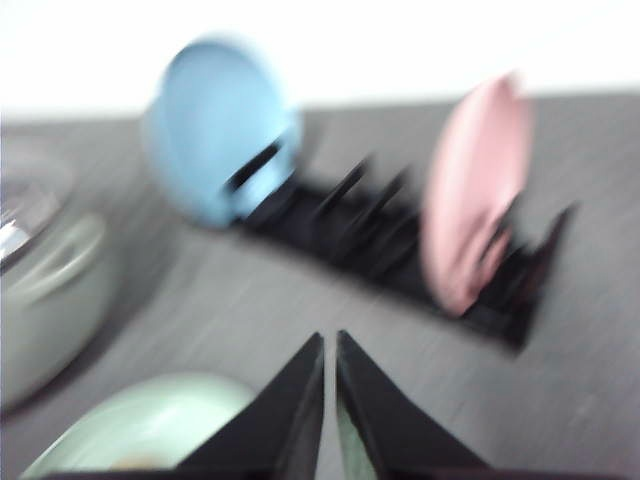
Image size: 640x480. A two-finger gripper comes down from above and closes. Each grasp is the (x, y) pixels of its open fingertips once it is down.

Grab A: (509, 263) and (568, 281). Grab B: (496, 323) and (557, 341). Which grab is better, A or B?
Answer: A

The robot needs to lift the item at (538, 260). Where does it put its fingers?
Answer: [[516, 267], [559, 282]]

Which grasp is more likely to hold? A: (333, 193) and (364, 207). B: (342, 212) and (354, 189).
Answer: A

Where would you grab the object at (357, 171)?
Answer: [[310, 212], [349, 230]]

